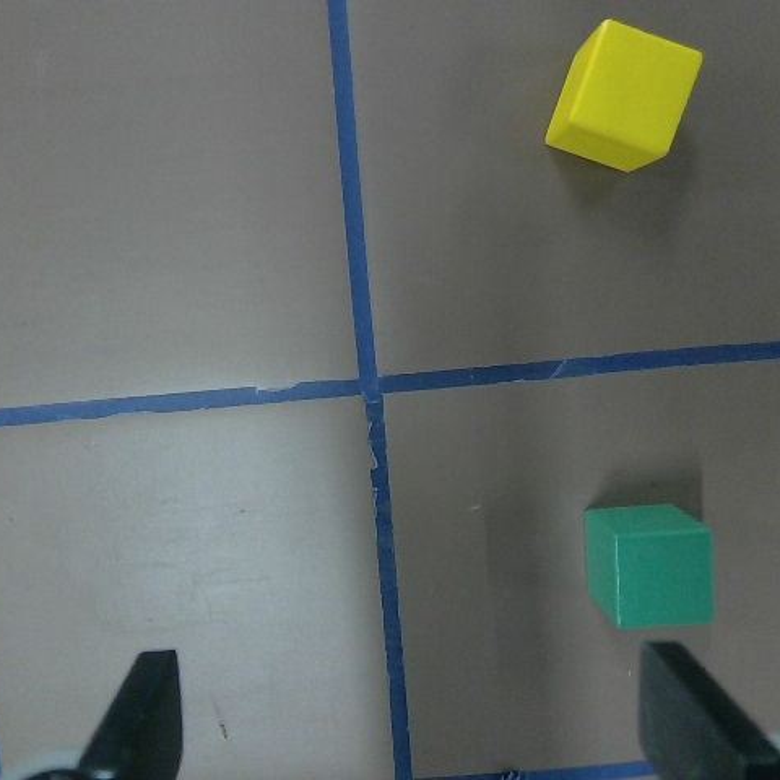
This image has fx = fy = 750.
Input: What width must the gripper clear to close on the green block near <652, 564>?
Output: 2.5 in
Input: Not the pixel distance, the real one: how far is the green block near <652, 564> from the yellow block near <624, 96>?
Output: 8.8 in
